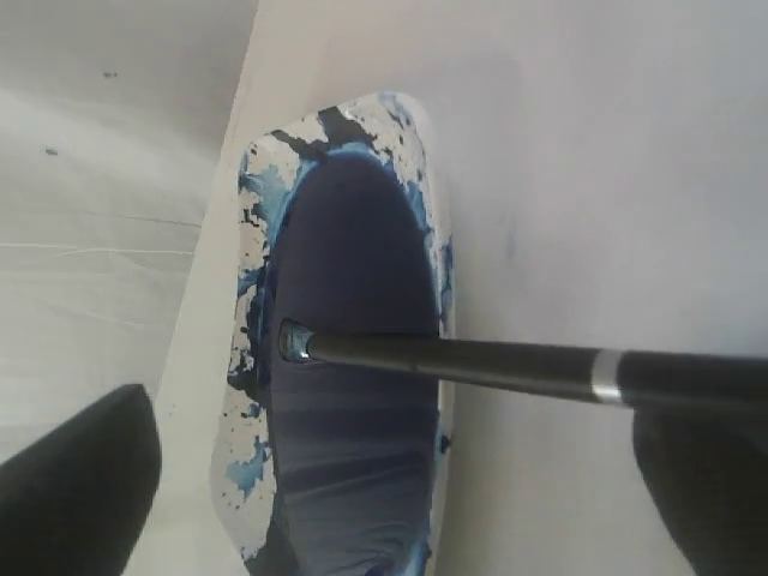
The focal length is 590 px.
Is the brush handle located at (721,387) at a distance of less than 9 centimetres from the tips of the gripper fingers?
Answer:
Yes.
